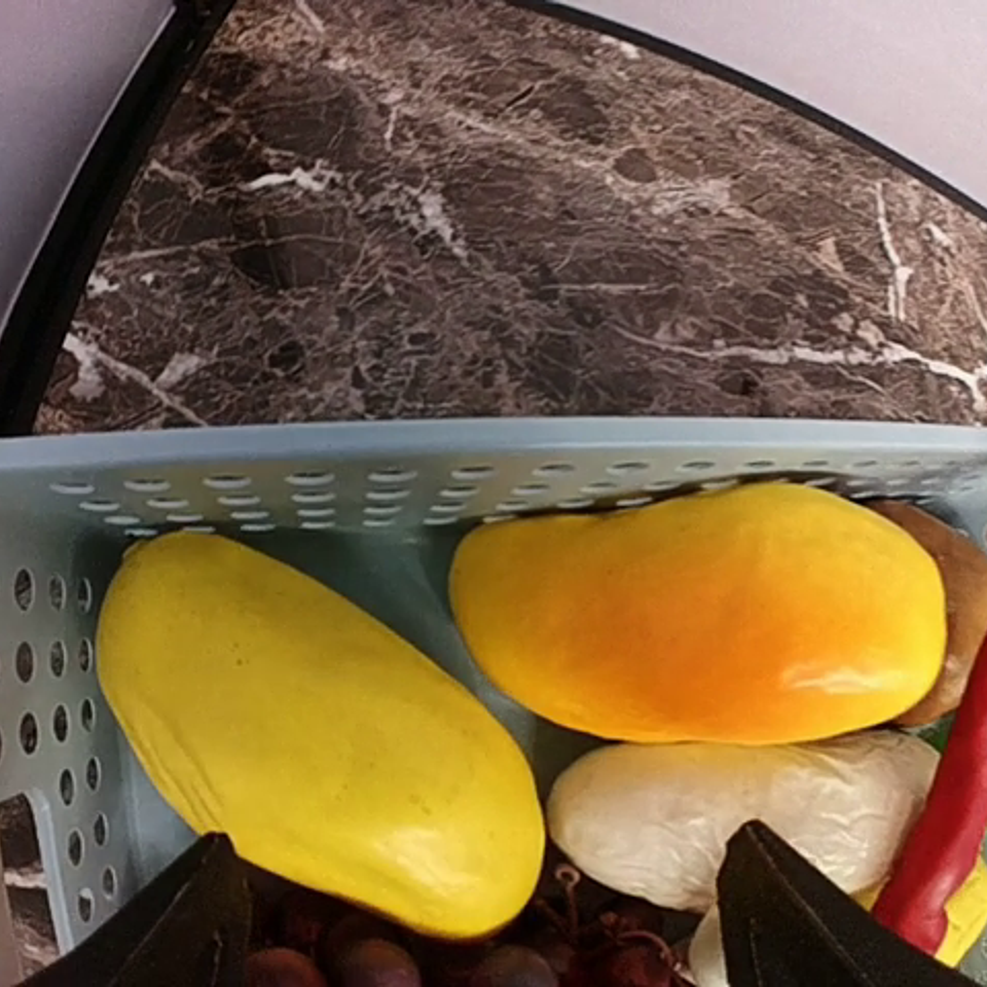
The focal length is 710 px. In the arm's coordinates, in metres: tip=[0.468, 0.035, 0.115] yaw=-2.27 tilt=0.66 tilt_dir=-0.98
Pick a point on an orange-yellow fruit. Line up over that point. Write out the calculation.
Orange-yellow fruit: at (763, 611)
Where the gripper would land: (446, 815)
Error right in the image ≈ 0.061 m
Error up in the image ≈ 0.037 m
Image right, in the arm's axes = (cos(yaw), sin(yaw)) = (cos(-2.27), sin(-2.27)) = (-0.644, -0.765)
Image up, in the arm's axes = (-sin(yaw), cos(yaw)) = (0.765, -0.644)
Move = error right × image right + error up × image up = 0.061 × (-0.644, -0.765) + 0.037 × (0.765, -0.644) = (-0.011, -0.070) m
Target = tip + move = (0.468, 0.035) + (-0.011, -0.070) = (0.457, -0.035) m
Length of the move = √((-0.011)² + (-0.070)²) = 0.071 m
Lined up to begin with (within 0.02 m)? 0.071 ≥ 0.02, so no
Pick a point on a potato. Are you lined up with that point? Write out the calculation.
Potato: at (973, 580)
Where the gripper would land: (446, 815)
Error right in the image ≈ 0.141 m
Error up in the image ≈ 0.041 m
Image right, in the arm's axes = (cos(yaw), sin(yaw)) = (cos(-2.27), sin(-2.27)) = (-0.644, -0.765)
Image up, in the arm's axes = (-sin(yaw), cos(yaw)) = (0.765, -0.644)
Move = error right × image right + error up × image up = 0.141 × (-0.644, -0.765) + 0.041 × (0.765, -0.644) = (-0.059, -0.134) m
Target = tip + move = (0.468, 0.035) + (-0.059, -0.134) = (0.409, -0.099) m
Length of the move = √((-0.059)² + (-0.134)²) = 0.146 m
Lined up (within 0.02 m)? 0.146 ≥ 0.02, so no
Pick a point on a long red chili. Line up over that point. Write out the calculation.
Long red chili: at (942, 848)
Where the gripper would land: (446, 815)
Error right in the image ≈ 0.113 m
Error up in the image ≈ -0.023 m
Image right, in the arm's axes = (cos(yaw), sin(yaw)) = (cos(-2.27), sin(-2.27)) = (-0.644, -0.765)
Image up, in the arm's axes = (-sin(yaw), cos(yaw)) = (0.765, -0.644)
Move = error right × image right + error up × image up = 0.113 × (-0.644, -0.765) + (-0.023) × (0.765, -0.644) = (-0.090, -0.072) m
Target = tip + move = (0.468, 0.035) + (-0.090, -0.072) = (0.378, -0.037) m
Length of the move = √((-0.090)² + (-0.072)²) = 0.115 m
Lined up to begin with (within 0.02 m)? 0.115 ≥ 0.02, so no
